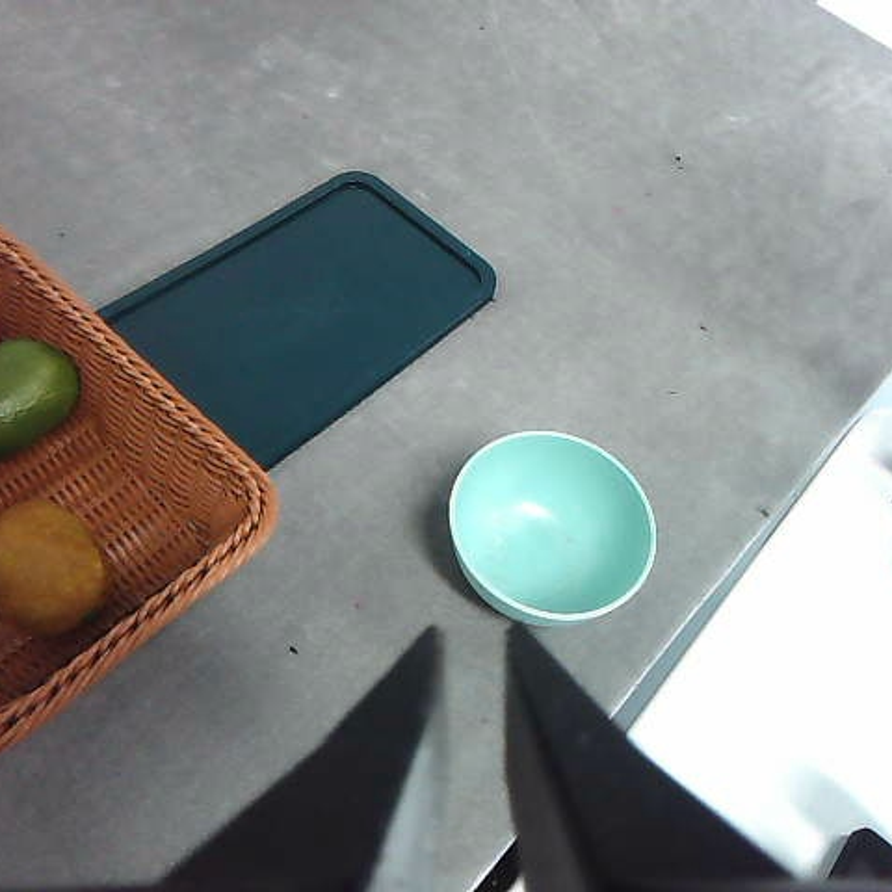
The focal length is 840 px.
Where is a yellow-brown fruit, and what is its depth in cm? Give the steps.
Pixel: (43, 565)
Opposite edges: (9, 510), (78, 625)
Size in the image = sqrt((78 - 9)^2 + (625 - 510)^2) = 134 px
Actual size: about 6.7 cm
Distance = focal length * actual size / size in the image = 840 * 6.7 / 134 = 42.0 cm
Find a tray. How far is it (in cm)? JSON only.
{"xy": [303, 307], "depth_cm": 59.6}
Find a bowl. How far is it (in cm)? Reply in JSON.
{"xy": [552, 526], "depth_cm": 53.4}
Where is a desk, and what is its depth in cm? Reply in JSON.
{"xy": [705, 205], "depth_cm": 73.4}
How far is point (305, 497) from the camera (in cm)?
52.1
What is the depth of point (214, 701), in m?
0.45
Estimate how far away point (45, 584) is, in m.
0.41
